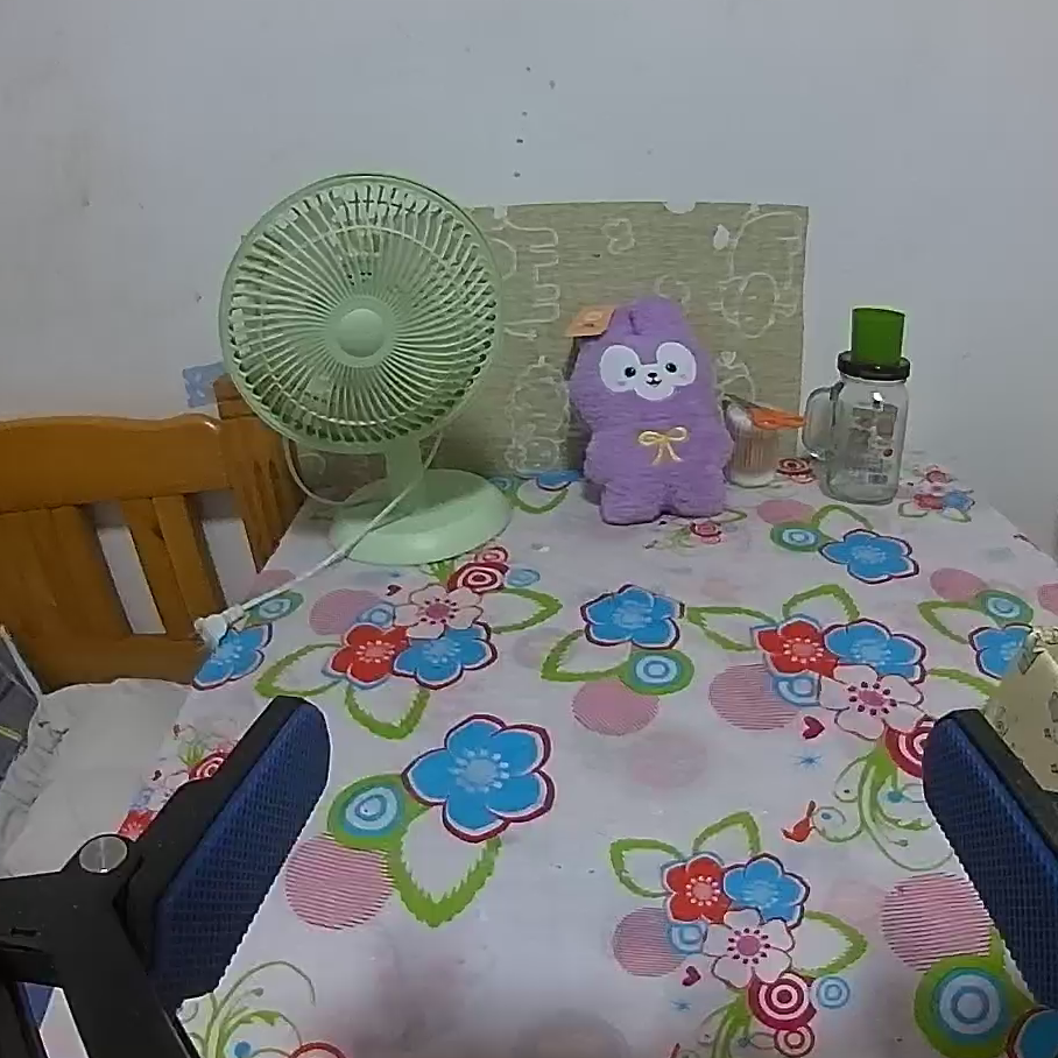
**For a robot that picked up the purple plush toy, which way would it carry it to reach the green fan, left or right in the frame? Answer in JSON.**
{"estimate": "left"}

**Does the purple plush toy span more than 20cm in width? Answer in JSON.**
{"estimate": false}

